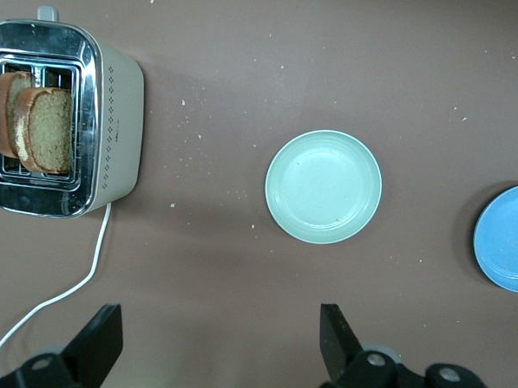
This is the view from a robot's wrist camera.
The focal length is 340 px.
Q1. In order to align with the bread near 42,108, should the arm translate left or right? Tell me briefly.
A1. Should be left.

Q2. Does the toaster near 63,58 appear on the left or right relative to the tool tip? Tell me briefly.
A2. Hmm, left.

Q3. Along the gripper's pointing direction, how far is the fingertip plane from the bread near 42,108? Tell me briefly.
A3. 0.242 m in the pointing direction.

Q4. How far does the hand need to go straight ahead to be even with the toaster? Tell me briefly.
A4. 0.264 m from the fingertips.

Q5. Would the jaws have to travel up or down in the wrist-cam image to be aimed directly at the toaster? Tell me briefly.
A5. Should be up.

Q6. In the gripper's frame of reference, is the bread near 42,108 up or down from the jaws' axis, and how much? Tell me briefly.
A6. Estimate: 0.131 m up.

